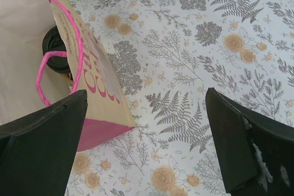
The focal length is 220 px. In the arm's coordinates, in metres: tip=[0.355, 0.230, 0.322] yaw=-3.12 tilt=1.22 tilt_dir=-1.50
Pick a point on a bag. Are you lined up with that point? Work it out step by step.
Bag: at (82, 70)
Where the gripper would land if lowered straight down: (169, 127)
Offset right in the image ≈ -0.080 m
Offset up in the image ≈ 0.044 m
Image right, in the arm's axes = (cos(yaw), sin(yaw)) = (cos(-3.12), sin(-3.12)) = (-1.000, -0.022)
Image up, in the arm's axes = (-sin(yaw), cos(yaw)) = (0.022, -1.000)
Move = offset right · image right + offset up · image up = -0.080 · (-1.000, -0.022) + 0.044 · (0.022, -1.000) = (0.081, -0.042) m
Target = tip + move = (0.355, 0.230) + (0.081, -0.042) = (0.436, 0.188) m
Length of the move = √(0.081² + (-0.042)²) = 0.091 m
Lined up (within 0.02 m)? 0.091 ≥ 0.02, so no
